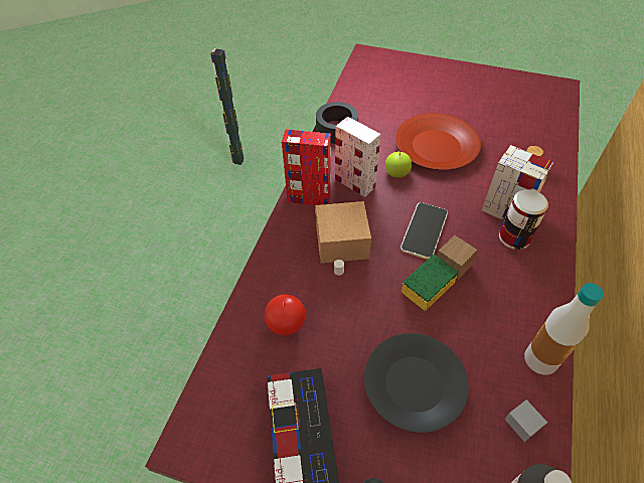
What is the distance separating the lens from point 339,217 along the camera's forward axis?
105.4 centimetres

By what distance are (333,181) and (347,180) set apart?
0.04 metres

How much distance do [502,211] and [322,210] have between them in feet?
1.30

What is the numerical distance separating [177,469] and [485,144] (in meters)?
1.00

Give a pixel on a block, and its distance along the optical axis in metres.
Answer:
[525, 421], 0.836 metres

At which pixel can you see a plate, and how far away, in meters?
(416, 382), 0.906 meters

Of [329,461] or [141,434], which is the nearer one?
[329,461]

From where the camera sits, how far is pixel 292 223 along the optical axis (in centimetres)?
113.8

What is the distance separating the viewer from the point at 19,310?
2.00 m

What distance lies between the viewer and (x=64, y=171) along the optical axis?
8.117ft

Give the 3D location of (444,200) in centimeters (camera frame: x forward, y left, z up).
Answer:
(117.4, -28.0, 9.3)

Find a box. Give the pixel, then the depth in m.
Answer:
[307, 166], 1.076 m

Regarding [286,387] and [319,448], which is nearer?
[319,448]

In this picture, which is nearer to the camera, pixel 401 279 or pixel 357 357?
pixel 357 357

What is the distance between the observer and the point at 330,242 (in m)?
1.02

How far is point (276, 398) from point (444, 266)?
41.6 cm

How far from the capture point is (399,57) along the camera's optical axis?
5.006 feet

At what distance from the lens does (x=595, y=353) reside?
1.27 metres

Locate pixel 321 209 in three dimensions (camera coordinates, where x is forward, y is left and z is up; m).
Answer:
(1.068, 0.001, 0.066)

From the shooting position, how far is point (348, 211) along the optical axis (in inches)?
41.89
